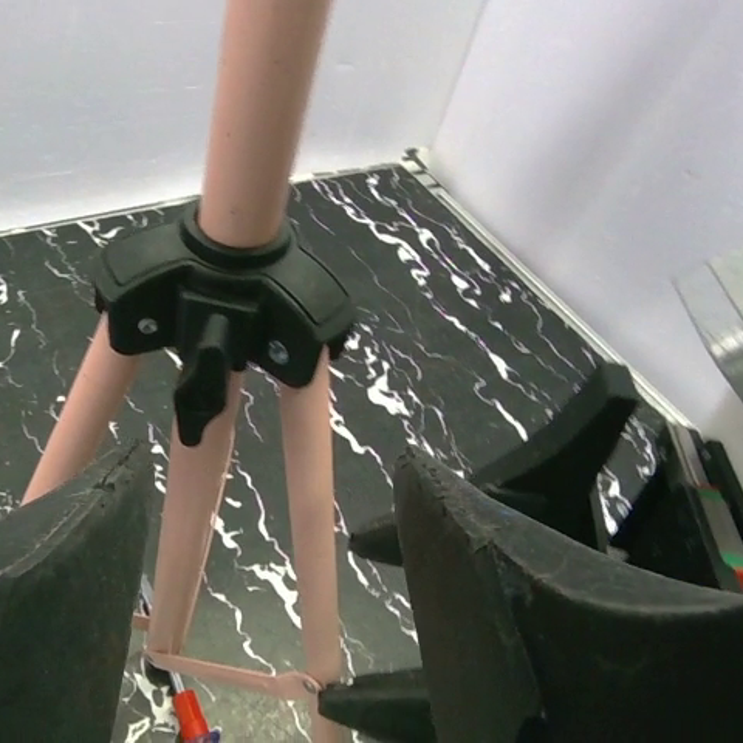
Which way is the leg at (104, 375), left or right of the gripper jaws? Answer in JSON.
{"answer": "left"}
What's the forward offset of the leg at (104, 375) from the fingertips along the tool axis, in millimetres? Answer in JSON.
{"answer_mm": 26}
